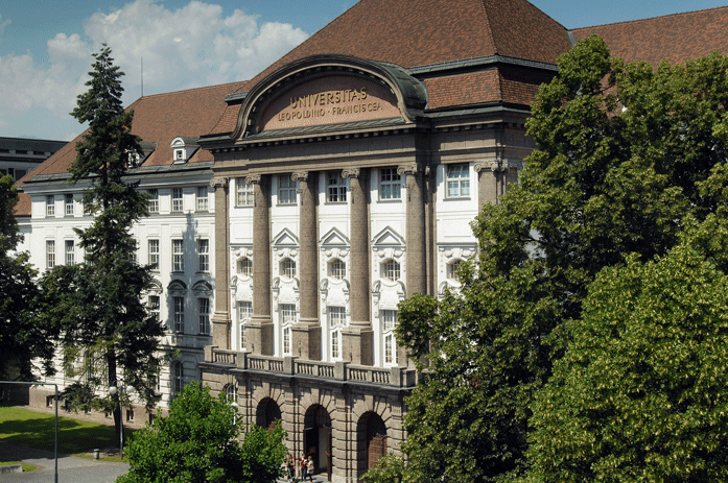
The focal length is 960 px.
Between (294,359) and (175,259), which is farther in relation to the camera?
(175,259)

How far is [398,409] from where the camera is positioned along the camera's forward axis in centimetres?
4671

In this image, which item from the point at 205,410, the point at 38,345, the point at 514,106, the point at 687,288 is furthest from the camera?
the point at 38,345

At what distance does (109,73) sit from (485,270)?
2996 centimetres

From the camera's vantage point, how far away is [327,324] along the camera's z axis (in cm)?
5196

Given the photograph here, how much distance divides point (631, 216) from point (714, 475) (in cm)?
1083

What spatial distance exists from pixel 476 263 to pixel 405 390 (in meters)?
11.7

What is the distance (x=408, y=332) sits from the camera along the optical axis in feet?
122

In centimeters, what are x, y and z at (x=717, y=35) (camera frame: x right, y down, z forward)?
(1876, -1094, 5149)

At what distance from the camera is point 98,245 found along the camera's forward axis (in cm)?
5712

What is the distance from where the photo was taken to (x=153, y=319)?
57.9 meters

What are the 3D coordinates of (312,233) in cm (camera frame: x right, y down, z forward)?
(-277, -45, 5204)

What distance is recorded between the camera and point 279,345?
2130 inches

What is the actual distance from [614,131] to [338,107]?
61.9 ft

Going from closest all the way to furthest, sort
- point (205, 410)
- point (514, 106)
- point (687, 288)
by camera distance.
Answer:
point (687, 288), point (205, 410), point (514, 106)

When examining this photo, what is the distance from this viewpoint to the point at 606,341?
27.6 meters

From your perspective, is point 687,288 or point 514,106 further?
point 514,106

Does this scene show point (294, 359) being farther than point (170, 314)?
No

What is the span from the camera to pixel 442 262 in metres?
47.9

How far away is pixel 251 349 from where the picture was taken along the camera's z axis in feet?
178

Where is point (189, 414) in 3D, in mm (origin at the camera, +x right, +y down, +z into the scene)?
(-6096, 6056, 33692)

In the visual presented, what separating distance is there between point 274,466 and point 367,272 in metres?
17.3

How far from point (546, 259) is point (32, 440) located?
41.1 metres
